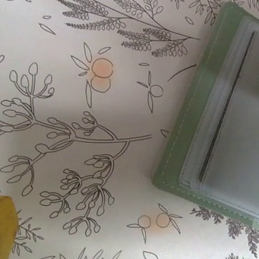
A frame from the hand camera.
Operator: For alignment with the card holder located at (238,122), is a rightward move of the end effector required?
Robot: yes
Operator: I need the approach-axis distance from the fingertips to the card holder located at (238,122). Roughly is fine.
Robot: Roughly 7 cm.
